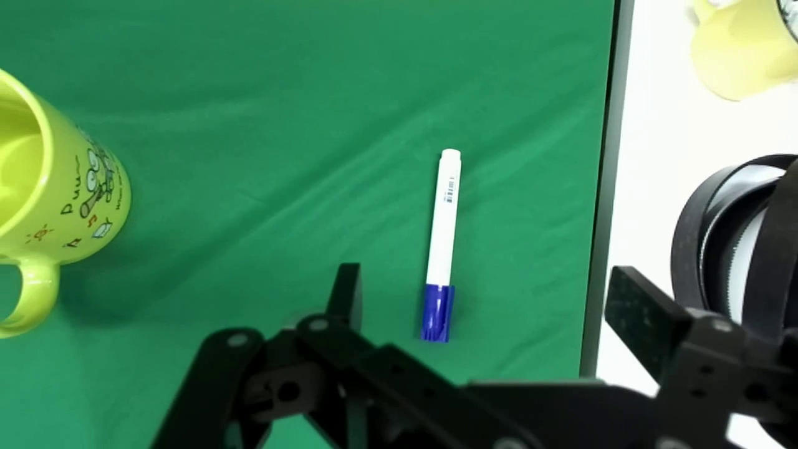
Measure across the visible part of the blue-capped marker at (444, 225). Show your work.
Actual size ~ 13.4 cm
Endpoints: (435, 341), (451, 149)
Size in the image = sqrt((451 - 435)**2 + (341 - 149)**2) = 193 px
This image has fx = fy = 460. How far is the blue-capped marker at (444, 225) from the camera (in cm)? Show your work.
Depth = focal length * actual size / size in the image = 460 * 13.4 / 193 = 31.9 cm
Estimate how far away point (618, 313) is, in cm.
15.2
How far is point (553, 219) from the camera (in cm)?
34.0
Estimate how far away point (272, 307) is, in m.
0.29
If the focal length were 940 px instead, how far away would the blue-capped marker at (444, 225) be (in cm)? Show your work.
Depth = focal length * actual size / size in the image = 940 * 13.4 / 193 = 65.3 cm
